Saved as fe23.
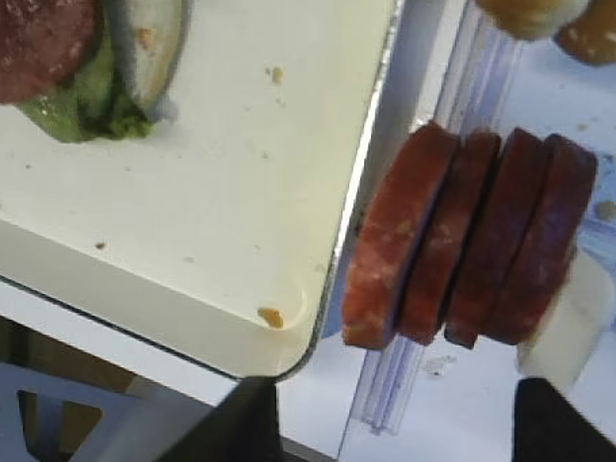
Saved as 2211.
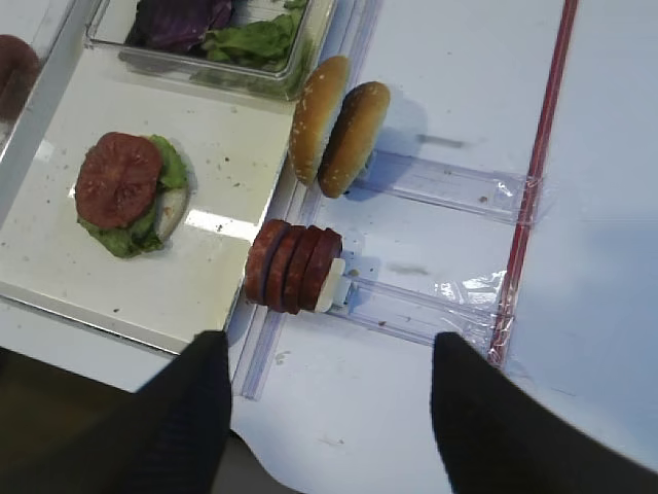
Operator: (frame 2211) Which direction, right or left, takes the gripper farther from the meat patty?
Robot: right
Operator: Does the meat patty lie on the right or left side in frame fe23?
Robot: right
